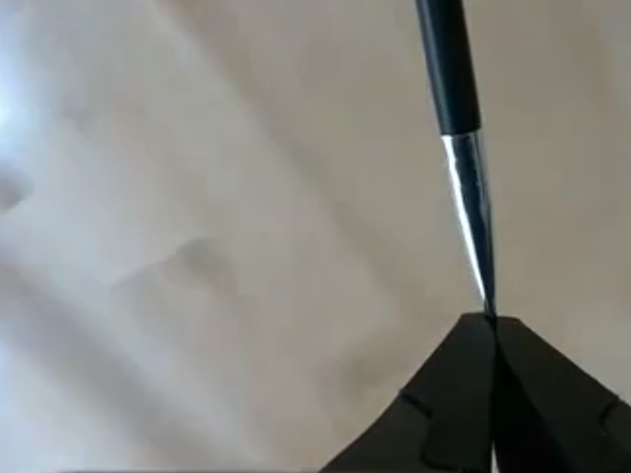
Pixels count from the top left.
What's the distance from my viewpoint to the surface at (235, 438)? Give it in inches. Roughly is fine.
About 10 in.
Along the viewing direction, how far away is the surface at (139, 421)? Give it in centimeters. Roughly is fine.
27 cm, roughly.
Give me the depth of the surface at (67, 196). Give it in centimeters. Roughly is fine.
22 cm or so.
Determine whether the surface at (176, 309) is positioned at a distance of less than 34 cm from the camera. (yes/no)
yes
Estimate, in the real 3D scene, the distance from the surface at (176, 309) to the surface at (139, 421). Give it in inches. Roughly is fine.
Just about 3 in.
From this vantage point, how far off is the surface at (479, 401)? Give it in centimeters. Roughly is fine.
Its depth is about 7 cm.
